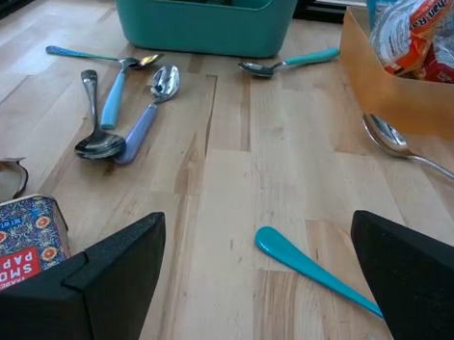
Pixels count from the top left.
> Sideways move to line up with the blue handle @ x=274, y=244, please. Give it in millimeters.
right 22
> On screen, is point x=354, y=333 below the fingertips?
yes
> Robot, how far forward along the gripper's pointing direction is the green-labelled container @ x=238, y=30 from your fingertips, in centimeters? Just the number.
38
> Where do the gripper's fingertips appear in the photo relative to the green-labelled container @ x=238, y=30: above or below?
below
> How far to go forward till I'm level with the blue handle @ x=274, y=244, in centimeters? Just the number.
10
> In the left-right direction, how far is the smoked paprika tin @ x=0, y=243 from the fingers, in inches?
left 5
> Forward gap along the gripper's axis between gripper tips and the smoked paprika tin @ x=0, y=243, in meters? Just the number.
0.05
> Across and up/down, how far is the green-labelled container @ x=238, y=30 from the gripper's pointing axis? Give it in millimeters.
left 2; up 91
